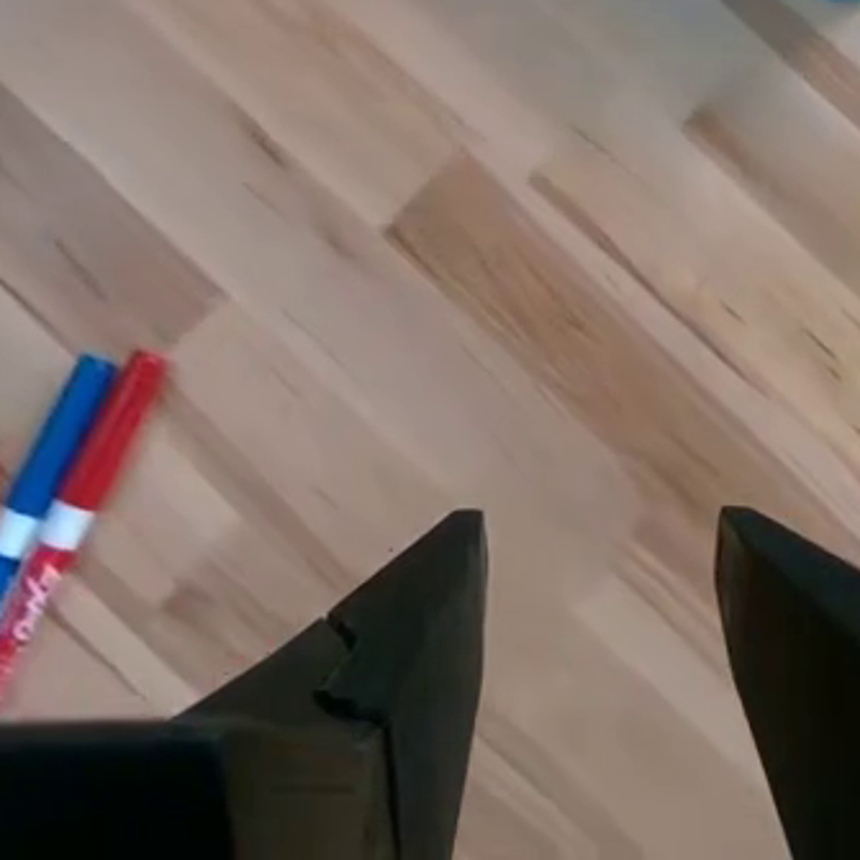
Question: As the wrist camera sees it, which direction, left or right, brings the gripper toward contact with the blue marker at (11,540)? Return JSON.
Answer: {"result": "left"}

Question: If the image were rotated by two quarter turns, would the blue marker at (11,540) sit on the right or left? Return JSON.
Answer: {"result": "right"}

